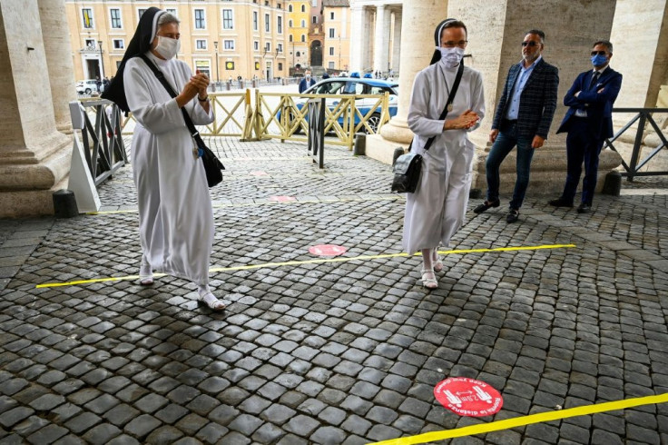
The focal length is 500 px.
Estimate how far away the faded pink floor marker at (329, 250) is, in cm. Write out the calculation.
Opposite edges: (308, 250), (346, 250)
Actual size across the line of sight: about 36.4 cm
Apparent size = 346 - 308 = 38 px
Depth = focal length * actual size / apparent size = 500 * 36.4 / 38 = 478.9 cm
